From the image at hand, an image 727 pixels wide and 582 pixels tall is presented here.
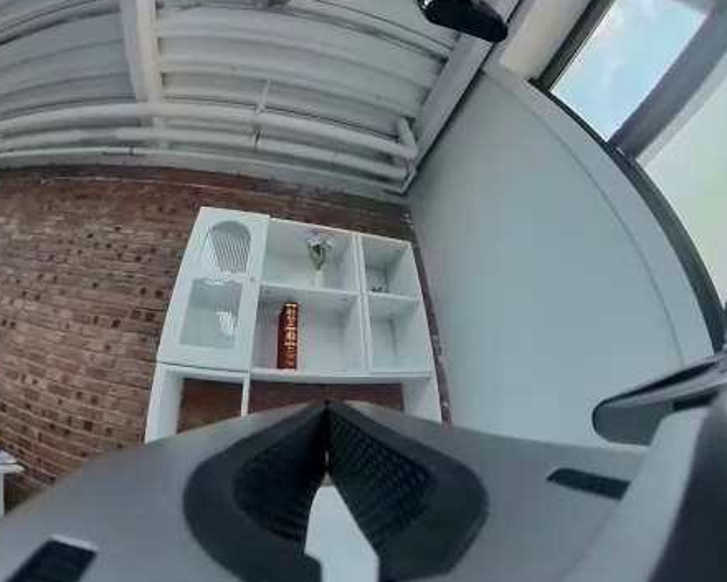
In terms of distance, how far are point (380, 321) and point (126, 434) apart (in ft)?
4.12

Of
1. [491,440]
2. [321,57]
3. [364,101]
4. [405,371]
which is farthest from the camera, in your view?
[364,101]

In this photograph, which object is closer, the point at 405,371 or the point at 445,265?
the point at 405,371

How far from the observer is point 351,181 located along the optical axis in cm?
158.8

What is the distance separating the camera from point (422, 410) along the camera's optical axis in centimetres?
100.3

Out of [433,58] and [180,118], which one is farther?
[433,58]

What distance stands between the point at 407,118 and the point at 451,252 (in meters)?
1.03

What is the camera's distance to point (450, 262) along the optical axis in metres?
1.43

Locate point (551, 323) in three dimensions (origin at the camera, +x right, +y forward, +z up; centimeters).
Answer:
(72.9, 87.9, -13.0)

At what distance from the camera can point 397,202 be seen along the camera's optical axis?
186.6 cm

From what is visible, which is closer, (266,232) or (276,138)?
(266,232)

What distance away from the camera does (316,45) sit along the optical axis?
3.486ft

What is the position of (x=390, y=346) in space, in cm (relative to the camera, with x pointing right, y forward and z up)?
(13.5, 121.8, -27.0)

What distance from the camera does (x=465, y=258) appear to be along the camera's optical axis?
1.33 metres

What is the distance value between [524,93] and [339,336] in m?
1.47

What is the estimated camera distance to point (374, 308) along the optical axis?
112.9 centimetres

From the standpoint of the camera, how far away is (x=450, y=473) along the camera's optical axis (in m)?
0.06

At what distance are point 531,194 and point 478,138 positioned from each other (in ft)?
1.67

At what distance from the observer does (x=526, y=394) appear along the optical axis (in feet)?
3.05

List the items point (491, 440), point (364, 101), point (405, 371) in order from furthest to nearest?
point (364, 101)
point (405, 371)
point (491, 440)

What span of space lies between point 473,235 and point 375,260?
53.6cm

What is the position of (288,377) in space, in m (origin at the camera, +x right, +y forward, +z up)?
(-0.260, 0.836, -0.313)

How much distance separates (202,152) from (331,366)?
146.5 centimetres
